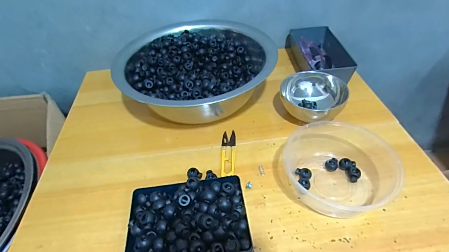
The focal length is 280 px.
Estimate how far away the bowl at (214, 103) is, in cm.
55.1
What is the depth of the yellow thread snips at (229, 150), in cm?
45.6
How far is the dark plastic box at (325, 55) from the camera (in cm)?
60.5
